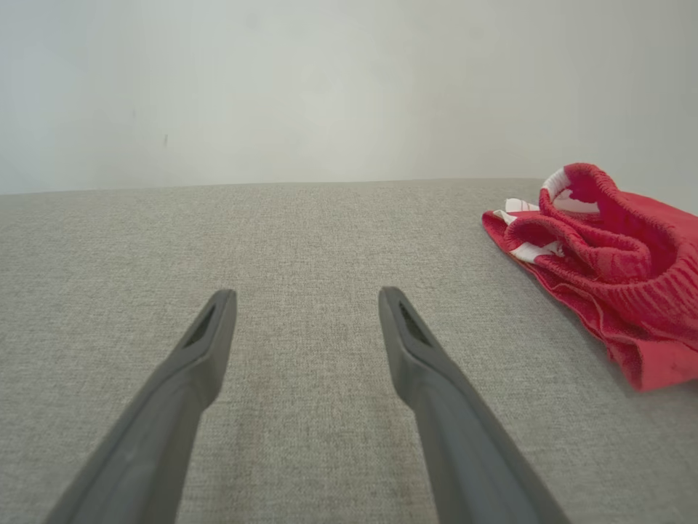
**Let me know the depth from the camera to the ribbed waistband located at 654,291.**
I'd estimate 5.8 inches.

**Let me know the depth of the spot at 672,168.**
I'd estimate 22.2 inches.

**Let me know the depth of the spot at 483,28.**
I'd estimate 17.8 inches.

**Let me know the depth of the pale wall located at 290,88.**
I'd estimate 18.2 inches.

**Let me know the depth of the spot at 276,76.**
I'd estimate 17.8 inches.

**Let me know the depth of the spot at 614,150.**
I'd estimate 21.4 inches.

